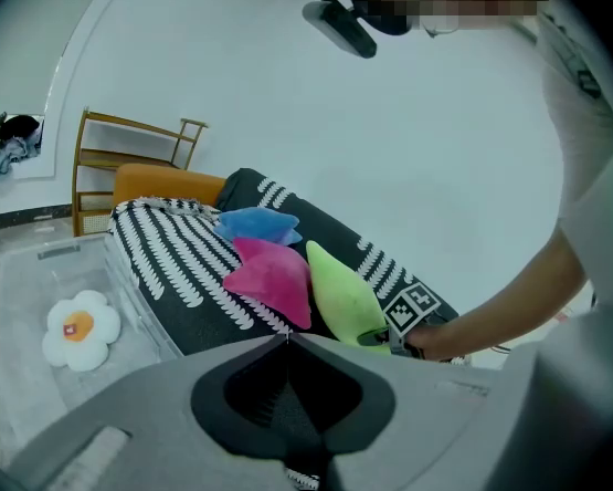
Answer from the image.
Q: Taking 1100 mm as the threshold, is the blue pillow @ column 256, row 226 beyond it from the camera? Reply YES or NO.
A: NO
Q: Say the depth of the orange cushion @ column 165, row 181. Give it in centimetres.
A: That's 54.3 cm.
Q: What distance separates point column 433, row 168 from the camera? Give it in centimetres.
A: Looks like 69.9 cm.
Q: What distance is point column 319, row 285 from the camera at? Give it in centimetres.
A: Approximately 41.3 cm.
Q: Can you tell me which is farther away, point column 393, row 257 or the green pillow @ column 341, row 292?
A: Looks like point column 393, row 257.
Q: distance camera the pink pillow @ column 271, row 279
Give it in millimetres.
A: Maybe 406 mm.
